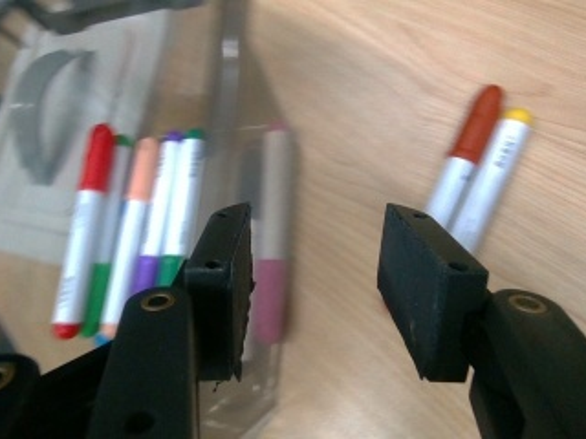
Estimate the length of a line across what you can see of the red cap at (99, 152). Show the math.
Actual size ~ 4.4 cm
Opposite edges: (92, 190), (105, 125)
Apparent size = sqrt((105 - 92)**2 + (190 - 125)**2) = 66 px
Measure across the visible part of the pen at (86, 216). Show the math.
Actual size ~ 13.8 cm
Opposite edges: (63, 338), (104, 124)
Apparent size = sqrt((104 - 63)**2 + (338 - 124)**2) = 218 px
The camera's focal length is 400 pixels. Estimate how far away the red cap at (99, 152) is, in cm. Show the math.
Distance = focal length * actual size / apparent size = 400 * 4.4 / 66 = 26.7 cm
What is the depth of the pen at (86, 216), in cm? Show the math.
Distance = focal length * actual size / apparent size = 400 * 13.8 / 218 = 25.3 cm
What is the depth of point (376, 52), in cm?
26.0
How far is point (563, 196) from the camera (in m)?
0.203
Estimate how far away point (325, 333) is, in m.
0.228
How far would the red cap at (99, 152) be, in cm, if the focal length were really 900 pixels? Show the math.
Distance = focal length * actual size / apparent size = 900 * 4.4 / 66 = 60.0 cm
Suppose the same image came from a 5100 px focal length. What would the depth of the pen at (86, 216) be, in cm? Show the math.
Distance = focal length * actual size / apparent size = 5100 * 13.8 / 218 = 322.8 cm
